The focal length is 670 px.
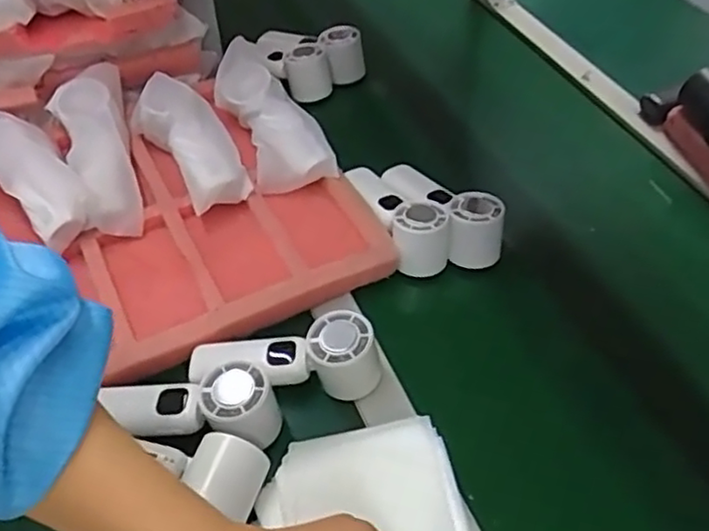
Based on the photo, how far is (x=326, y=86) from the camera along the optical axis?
0.847 meters

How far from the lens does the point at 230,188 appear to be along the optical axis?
66.3cm

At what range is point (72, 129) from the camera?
680mm

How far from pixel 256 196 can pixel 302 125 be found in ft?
0.308

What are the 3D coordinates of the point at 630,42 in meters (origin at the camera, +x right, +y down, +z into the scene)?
(0.416, -0.336, 1.009)

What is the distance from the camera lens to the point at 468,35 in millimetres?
1092

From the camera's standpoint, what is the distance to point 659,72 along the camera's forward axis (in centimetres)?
103.5

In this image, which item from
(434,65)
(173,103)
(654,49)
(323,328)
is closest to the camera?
(323,328)

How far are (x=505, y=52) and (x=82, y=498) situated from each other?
2.830 feet

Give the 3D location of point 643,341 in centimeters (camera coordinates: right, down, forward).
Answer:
(26.6, 7.0, 61.7)

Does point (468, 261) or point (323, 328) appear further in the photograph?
point (468, 261)

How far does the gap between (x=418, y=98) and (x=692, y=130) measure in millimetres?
347

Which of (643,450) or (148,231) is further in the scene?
(148,231)

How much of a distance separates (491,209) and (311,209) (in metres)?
0.178

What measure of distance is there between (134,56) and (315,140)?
23.8cm

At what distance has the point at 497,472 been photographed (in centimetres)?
61.9

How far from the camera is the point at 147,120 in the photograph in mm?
707

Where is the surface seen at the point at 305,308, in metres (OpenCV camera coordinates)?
(-0.044, 0.039, 0.601)

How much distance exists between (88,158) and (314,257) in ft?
0.804

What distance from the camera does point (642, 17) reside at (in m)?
0.967

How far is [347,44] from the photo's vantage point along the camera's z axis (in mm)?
851

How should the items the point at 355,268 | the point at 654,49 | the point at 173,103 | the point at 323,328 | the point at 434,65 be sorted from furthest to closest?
the point at 434,65 → the point at 654,49 → the point at 173,103 → the point at 355,268 → the point at 323,328

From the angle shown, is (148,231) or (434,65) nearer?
(148,231)
